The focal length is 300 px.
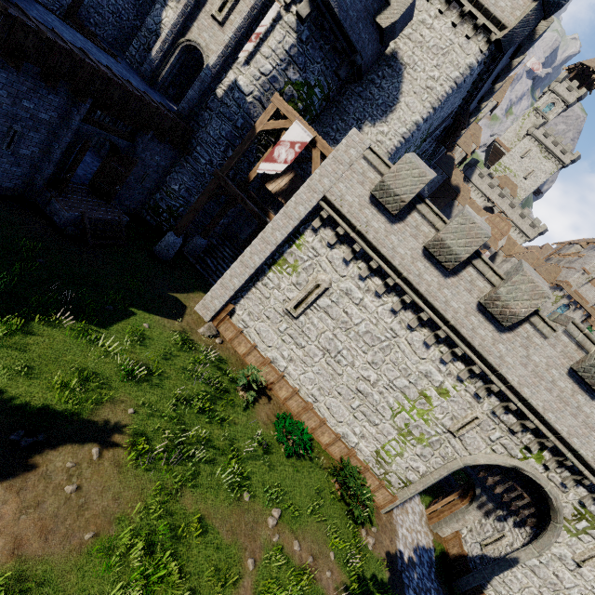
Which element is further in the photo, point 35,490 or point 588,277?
point 588,277

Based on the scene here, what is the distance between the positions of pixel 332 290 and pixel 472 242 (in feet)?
18.9

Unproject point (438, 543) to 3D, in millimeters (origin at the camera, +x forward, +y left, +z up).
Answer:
(16062, -7605, -13277)

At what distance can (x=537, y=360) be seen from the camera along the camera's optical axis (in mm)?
11445

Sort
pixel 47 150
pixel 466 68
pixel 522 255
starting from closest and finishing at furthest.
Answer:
1. pixel 47 150
2. pixel 466 68
3. pixel 522 255

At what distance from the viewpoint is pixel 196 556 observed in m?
7.55

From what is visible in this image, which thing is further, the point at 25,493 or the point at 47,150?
the point at 47,150

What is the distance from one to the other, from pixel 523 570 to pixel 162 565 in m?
16.1

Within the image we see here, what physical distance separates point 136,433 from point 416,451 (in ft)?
38.7

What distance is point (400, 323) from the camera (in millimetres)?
13000

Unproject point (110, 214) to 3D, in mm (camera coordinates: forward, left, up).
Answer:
(13797, 8688, 3859)

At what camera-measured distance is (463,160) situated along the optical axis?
5312cm

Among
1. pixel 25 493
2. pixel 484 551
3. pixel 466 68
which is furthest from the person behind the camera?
pixel 466 68

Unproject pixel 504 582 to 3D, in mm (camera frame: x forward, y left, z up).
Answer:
(13680, -9512, -13103)

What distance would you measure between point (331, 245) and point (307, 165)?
27.0ft

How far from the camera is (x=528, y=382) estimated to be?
1165cm

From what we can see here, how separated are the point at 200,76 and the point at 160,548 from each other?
18.8 m

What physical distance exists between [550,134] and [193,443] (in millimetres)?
87089

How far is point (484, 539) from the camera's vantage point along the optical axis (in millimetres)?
15008

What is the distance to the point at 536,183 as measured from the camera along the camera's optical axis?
65562mm

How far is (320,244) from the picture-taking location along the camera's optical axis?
13297mm

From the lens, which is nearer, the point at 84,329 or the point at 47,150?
the point at 84,329

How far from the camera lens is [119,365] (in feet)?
31.4
